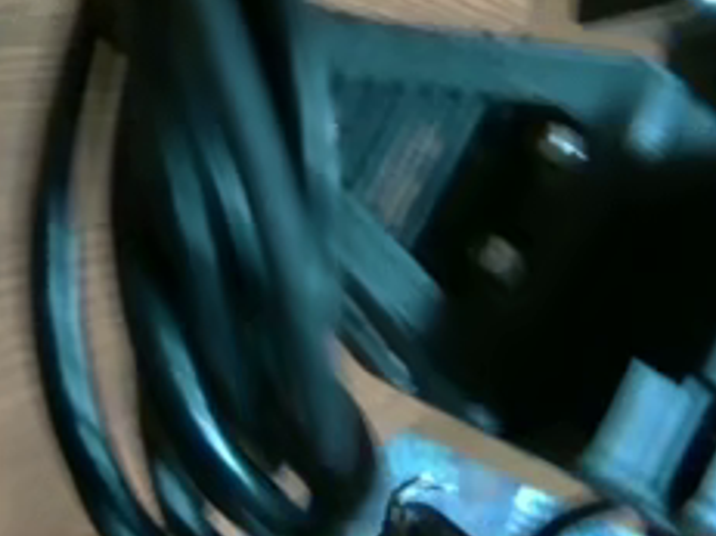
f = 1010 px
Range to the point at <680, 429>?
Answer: It's 16.1 centimetres away.
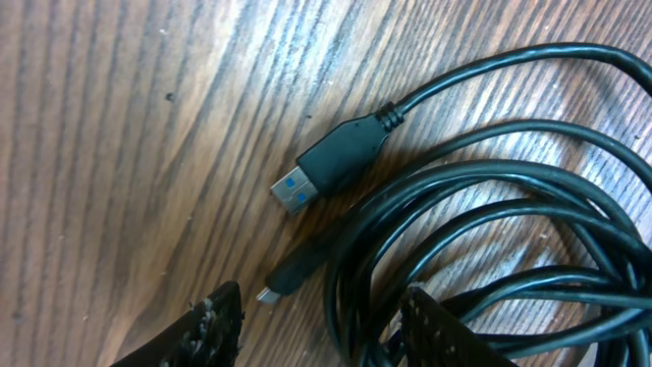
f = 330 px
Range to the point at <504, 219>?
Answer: It's 11.6 centimetres away.
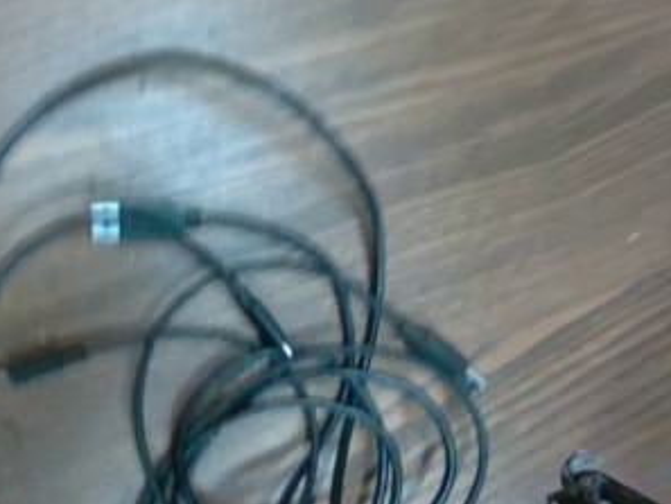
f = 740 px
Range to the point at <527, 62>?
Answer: It's 36.7 centimetres away.
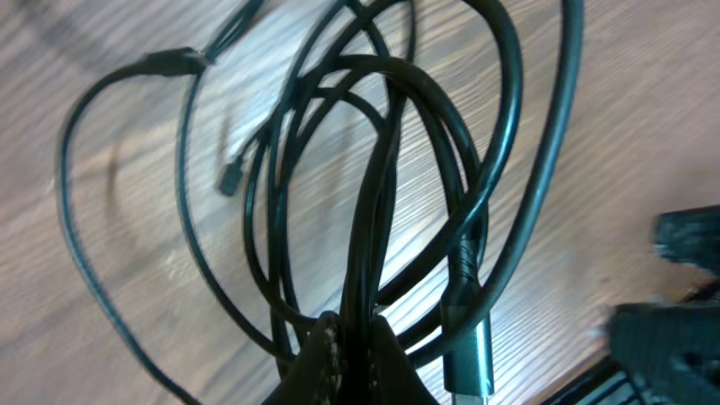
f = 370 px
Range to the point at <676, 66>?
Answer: It's 30.9 centimetres away.
